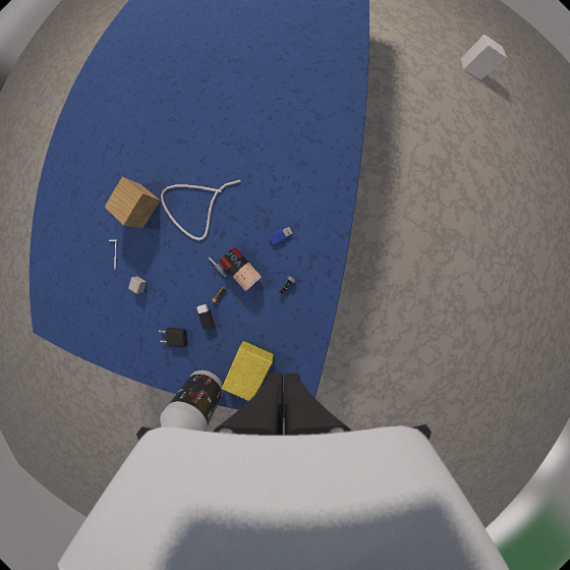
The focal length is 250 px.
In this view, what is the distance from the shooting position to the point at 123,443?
4.493 ft

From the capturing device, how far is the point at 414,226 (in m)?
1.138

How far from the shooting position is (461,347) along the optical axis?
1222 mm

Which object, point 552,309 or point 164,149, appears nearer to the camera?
point 164,149

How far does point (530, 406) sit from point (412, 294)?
2.060 metres

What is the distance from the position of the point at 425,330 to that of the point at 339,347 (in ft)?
1.688

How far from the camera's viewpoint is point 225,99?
34.6 centimetres

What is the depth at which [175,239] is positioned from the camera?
0.380m

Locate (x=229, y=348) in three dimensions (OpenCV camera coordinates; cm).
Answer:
(-9.5, 10.9, 40.3)

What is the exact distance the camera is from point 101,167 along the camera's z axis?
36.2cm

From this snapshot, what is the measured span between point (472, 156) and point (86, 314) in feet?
6.338

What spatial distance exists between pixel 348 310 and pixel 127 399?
153.3cm

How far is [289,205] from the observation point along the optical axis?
0.371 m

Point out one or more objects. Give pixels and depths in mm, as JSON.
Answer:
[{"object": "bottle", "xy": [193, 402], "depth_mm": 312}, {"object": "sponge", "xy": [247, 371], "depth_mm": 366}, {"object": "bolt", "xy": [218, 295], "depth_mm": 384}, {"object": "plug", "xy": [280, 235], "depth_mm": 370}, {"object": "battery", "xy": [240, 269], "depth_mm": 352}]

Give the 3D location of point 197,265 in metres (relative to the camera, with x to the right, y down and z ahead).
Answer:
(-0.143, -0.033, 0.385)

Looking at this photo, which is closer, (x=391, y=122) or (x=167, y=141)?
(x=167, y=141)

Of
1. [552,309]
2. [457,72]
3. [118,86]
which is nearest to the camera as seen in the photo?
[118,86]

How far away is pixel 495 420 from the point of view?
51.62 inches
